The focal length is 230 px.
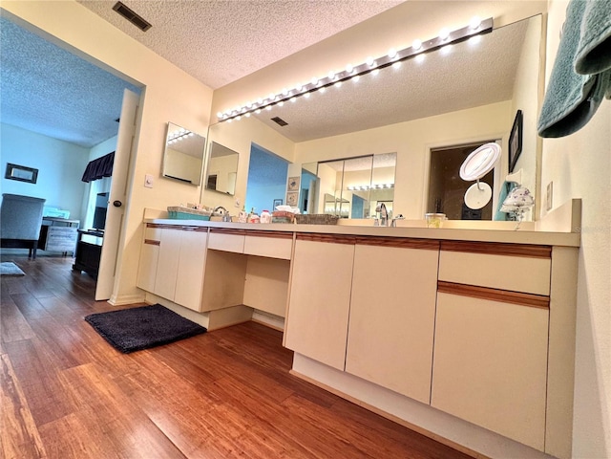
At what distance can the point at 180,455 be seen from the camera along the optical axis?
768 millimetres

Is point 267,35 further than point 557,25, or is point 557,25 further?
point 267,35

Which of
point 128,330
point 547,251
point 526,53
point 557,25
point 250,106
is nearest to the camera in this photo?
point 547,251

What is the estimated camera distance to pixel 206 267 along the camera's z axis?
177 cm

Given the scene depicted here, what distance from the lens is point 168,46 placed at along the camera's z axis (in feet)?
7.35

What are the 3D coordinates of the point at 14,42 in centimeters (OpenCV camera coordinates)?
(-293, -188, 236)

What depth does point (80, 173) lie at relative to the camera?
17.5 feet

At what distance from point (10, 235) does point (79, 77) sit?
10.4ft

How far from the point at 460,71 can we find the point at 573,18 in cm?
113

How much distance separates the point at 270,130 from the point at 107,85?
2442mm

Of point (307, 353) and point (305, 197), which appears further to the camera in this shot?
point (305, 197)

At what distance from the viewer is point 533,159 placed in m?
1.15

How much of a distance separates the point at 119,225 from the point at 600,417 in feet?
10.3

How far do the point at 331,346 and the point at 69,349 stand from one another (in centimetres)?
150

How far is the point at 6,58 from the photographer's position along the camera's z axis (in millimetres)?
2604

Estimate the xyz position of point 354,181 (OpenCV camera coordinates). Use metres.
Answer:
(0.37, -0.36, 1.77)

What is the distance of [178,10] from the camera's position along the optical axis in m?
1.87

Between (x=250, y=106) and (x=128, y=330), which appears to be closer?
(x=128, y=330)

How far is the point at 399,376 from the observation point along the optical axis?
0.96m

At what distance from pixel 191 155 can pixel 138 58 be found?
935 mm

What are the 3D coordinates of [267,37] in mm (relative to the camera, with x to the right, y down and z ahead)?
(-327, -1662, 2039)

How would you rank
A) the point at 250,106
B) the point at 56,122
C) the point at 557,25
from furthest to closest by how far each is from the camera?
the point at 56,122 → the point at 250,106 → the point at 557,25

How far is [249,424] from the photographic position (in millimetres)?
931
